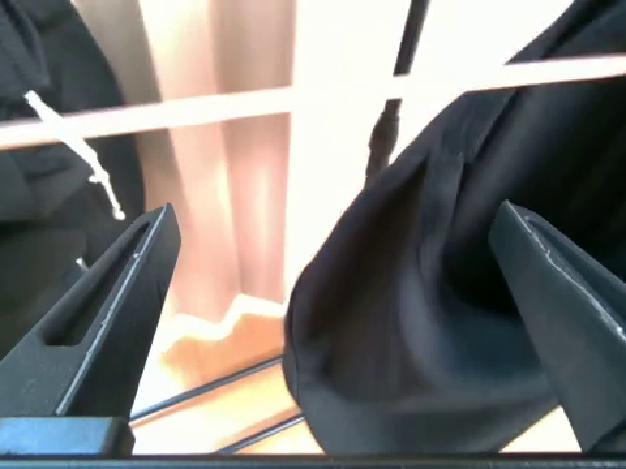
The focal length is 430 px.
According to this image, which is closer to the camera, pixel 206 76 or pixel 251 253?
pixel 206 76

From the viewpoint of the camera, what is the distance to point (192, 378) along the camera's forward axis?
1.11m

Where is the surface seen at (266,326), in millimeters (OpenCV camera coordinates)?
(-135, 265, 1221)

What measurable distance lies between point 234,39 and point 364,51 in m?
0.23

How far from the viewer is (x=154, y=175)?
0.71 metres

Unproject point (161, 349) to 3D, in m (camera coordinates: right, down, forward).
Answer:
(-0.419, 0.317, 1.155)

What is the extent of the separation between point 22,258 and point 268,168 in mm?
594

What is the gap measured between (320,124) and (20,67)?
60.4 cm

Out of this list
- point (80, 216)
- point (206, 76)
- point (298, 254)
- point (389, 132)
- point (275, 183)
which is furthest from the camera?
point (298, 254)

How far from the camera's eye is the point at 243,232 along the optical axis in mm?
998

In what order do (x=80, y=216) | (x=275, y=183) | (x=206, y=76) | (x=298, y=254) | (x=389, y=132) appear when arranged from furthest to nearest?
1. (x=298, y=254)
2. (x=275, y=183)
3. (x=206, y=76)
4. (x=389, y=132)
5. (x=80, y=216)

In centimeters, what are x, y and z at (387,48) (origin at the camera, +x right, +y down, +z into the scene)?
(12.8, -32.0, 72.5)

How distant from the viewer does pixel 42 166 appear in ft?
0.97

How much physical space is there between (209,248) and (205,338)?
36.8 centimetres

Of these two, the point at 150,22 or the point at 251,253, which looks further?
the point at 251,253

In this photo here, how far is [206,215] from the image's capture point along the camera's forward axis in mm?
865

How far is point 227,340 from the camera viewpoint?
118.8 cm

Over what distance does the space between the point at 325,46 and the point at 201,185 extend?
333mm

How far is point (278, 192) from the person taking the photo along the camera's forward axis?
894 millimetres

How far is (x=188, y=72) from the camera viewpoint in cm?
62.3

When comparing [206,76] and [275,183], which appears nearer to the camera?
[206,76]

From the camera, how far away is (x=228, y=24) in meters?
0.61

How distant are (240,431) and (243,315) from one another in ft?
1.06
